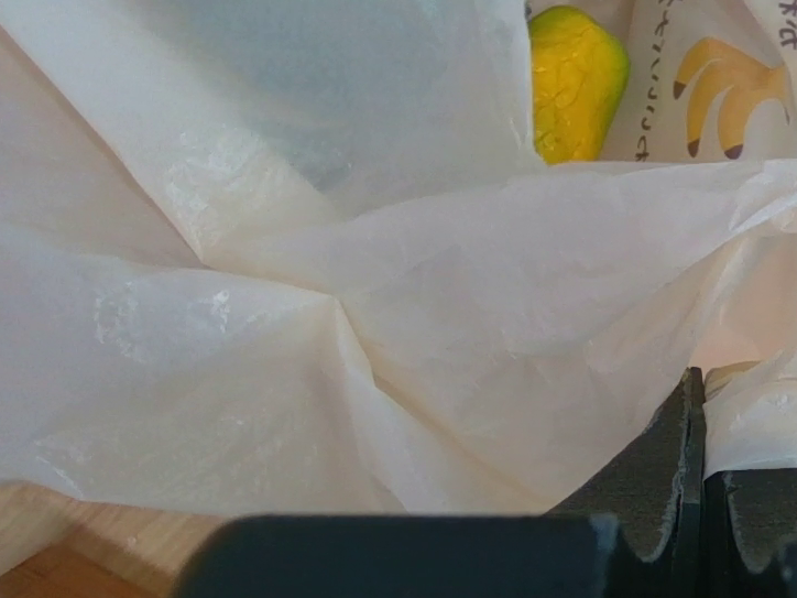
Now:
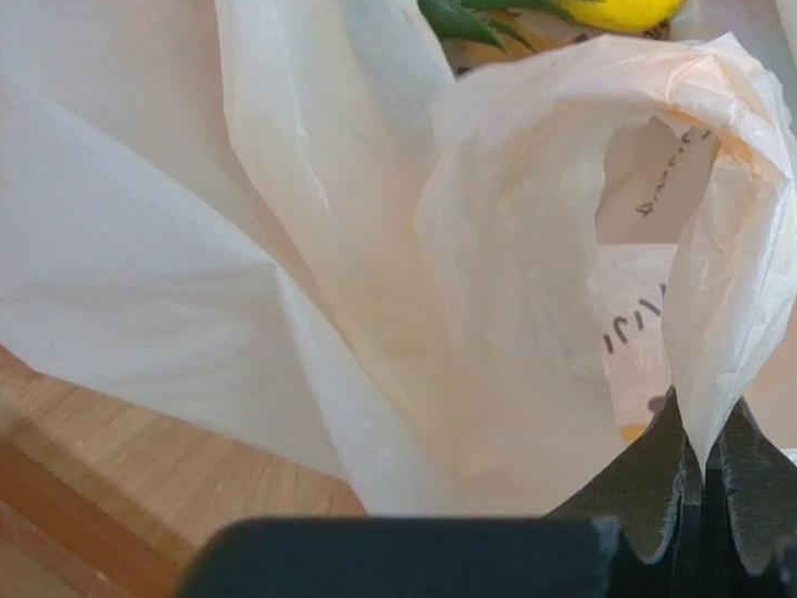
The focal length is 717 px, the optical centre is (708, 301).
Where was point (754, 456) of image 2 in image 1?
on the gripper
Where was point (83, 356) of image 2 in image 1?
[125, 471]
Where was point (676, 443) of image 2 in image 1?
on the gripper
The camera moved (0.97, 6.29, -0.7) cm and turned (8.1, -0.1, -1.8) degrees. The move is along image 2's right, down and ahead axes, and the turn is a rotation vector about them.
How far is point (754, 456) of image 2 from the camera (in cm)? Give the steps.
Same point in image 1: it moves with the camera, so can't triangulate
Depth by eye ≈ 10.2 cm
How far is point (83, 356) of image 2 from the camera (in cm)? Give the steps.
Same point in image 1: (125, 471)
Lens distortion: too large to triangulate
Depth by eye ≈ 22.5 cm
